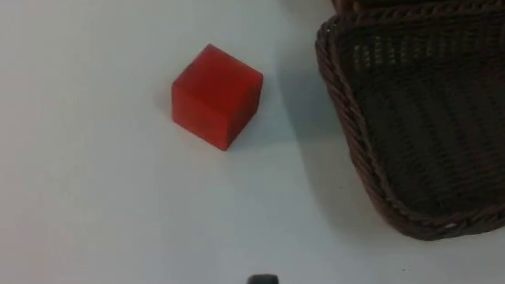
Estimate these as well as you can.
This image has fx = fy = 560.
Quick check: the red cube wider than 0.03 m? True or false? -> true
